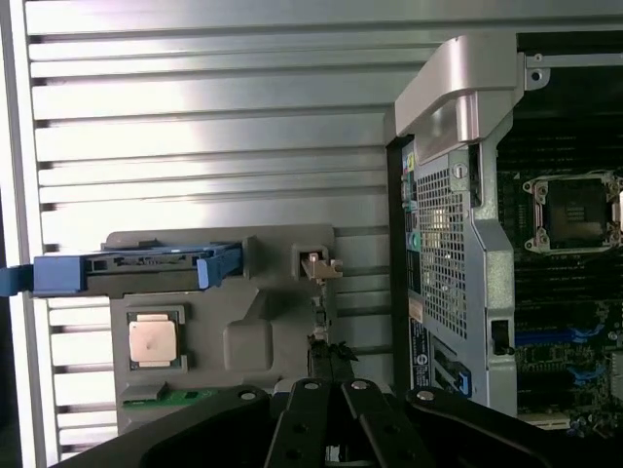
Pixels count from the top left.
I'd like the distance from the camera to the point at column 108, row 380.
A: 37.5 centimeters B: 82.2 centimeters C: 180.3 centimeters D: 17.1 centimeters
A
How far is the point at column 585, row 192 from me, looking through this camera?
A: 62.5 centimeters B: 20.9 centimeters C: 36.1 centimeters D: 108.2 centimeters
C
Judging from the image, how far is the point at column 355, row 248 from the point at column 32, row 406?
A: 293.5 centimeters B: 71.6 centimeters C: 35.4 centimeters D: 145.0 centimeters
C
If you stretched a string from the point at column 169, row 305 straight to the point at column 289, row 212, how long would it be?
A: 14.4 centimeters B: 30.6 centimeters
A
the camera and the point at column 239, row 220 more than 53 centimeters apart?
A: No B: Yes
A
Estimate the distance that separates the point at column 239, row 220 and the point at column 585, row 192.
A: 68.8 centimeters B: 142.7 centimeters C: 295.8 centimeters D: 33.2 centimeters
D
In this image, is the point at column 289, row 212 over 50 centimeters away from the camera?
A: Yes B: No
B
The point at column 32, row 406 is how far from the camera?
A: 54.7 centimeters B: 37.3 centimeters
B
